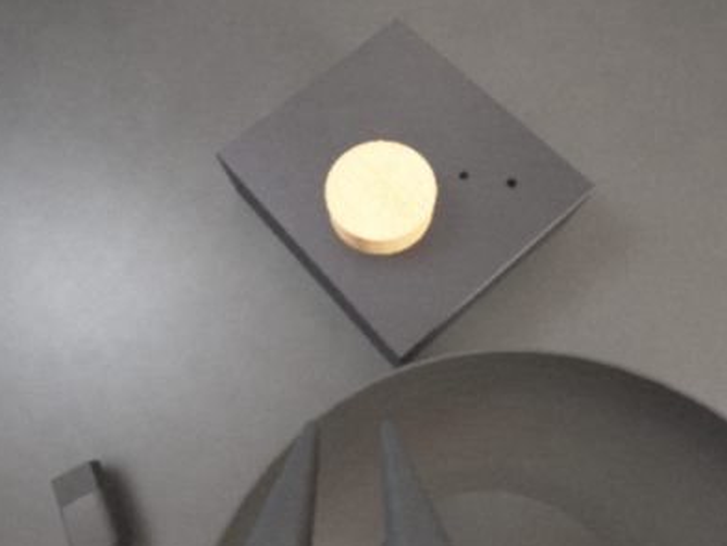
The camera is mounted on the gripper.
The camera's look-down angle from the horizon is 71 degrees.
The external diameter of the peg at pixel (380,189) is 4 centimetres.
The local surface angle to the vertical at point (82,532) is 90 degrees.
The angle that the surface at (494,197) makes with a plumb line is 90 degrees.
